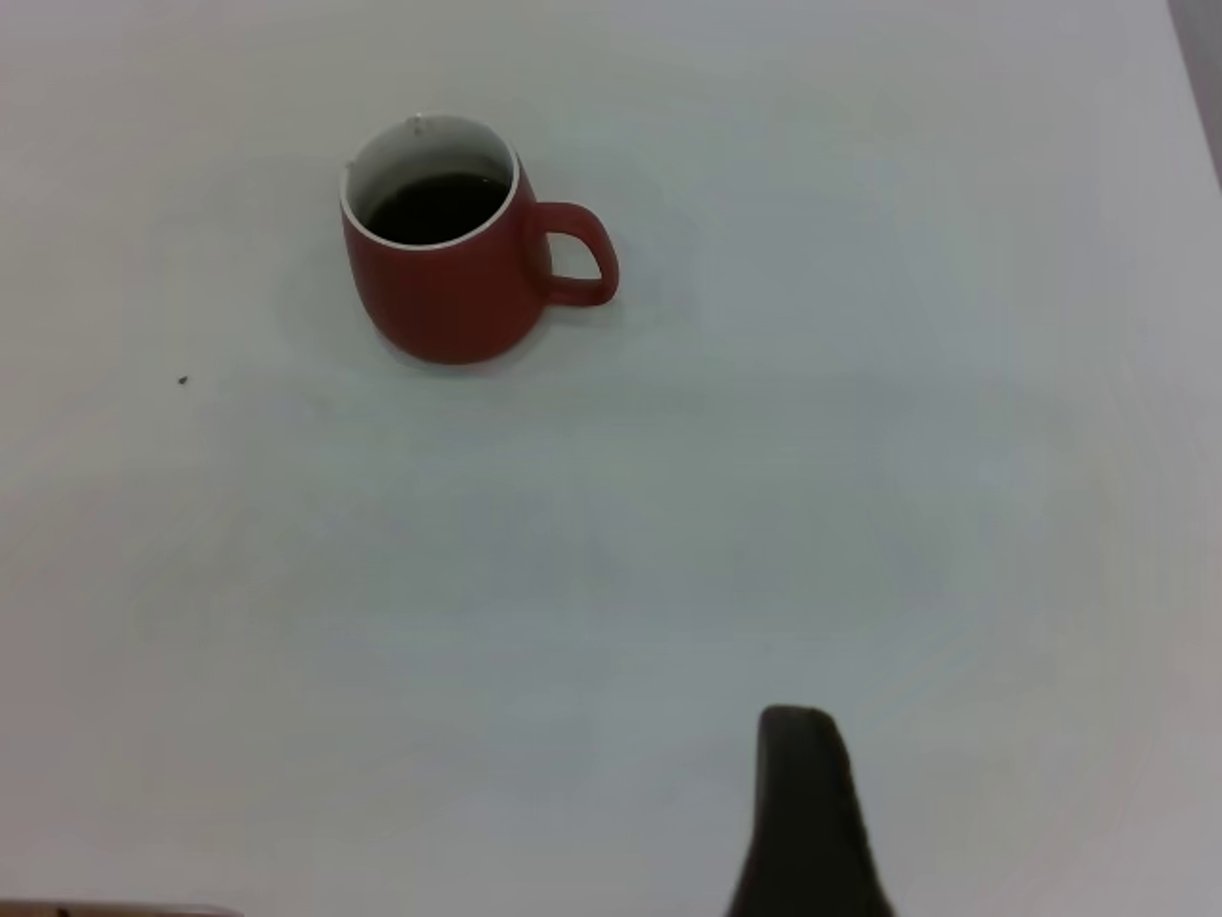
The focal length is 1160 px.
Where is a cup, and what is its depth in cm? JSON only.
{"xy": [449, 277], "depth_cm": 49.9}
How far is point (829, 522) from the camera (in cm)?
51.1
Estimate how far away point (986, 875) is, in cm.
43.9
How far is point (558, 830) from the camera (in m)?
0.453
